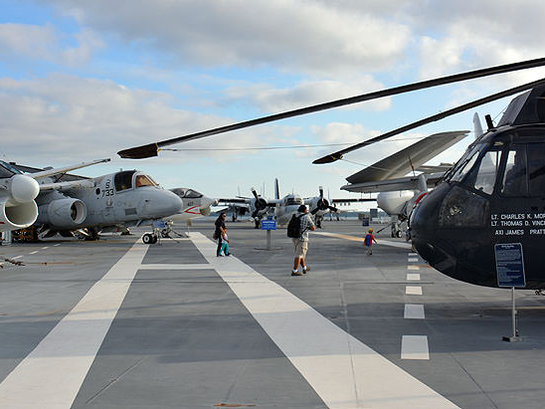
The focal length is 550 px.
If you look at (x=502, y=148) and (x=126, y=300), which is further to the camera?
(x=126, y=300)

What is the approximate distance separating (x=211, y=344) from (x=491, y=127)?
539cm

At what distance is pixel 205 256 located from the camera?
1931 cm

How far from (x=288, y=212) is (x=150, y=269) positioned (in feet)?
106

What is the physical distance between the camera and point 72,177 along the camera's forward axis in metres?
34.2

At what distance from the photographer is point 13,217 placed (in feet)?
51.8

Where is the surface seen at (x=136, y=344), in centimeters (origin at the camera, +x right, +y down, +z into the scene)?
(-157, 163, 637)

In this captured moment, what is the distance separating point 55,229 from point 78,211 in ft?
8.09

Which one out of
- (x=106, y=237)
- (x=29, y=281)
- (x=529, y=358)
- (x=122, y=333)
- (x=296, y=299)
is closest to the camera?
(x=529, y=358)

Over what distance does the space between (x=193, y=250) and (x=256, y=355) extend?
1685 centimetres

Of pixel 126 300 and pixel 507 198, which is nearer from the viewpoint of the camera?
pixel 507 198

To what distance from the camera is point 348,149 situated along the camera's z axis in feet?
25.6

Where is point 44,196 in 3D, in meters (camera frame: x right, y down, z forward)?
(-11.64, -0.40, 28.14)

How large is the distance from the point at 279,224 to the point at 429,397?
46634mm

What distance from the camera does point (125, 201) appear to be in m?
25.7

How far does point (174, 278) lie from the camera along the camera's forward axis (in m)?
12.9

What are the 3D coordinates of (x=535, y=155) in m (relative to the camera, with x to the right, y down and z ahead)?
(3.63, -0.67, 7.45)

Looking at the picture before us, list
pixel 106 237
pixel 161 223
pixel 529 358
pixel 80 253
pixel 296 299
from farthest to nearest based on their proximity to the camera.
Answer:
pixel 106 237 > pixel 161 223 > pixel 80 253 > pixel 296 299 > pixel 529 358

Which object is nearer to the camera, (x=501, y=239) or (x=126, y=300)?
(x=501, y=239)

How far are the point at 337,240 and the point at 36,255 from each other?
51.1ft

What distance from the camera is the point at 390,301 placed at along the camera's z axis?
30.9 feet

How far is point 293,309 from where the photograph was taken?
8.57 meters

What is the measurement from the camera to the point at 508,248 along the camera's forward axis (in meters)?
6.84
